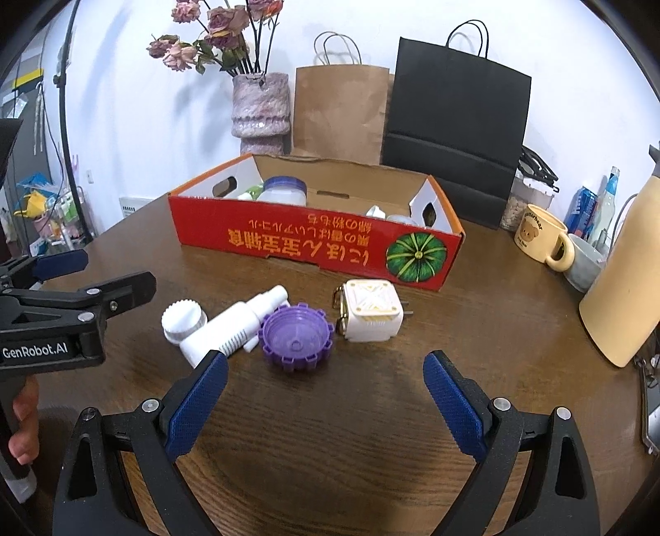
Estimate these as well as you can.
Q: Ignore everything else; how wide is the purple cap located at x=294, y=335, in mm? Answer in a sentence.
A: My estimate is 50 millimeters.
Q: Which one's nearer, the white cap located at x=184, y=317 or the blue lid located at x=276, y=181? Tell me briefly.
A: Looks like the white cap.
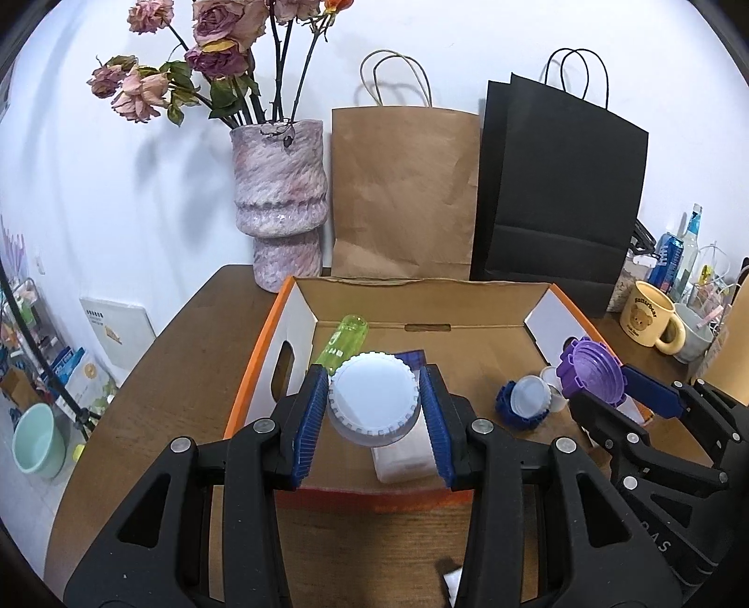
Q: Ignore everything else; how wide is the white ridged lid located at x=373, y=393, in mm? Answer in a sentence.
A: My estimate is 35 millimeters.
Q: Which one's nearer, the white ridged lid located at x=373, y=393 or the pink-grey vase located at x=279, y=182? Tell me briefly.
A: Looks like the white ridged lid.
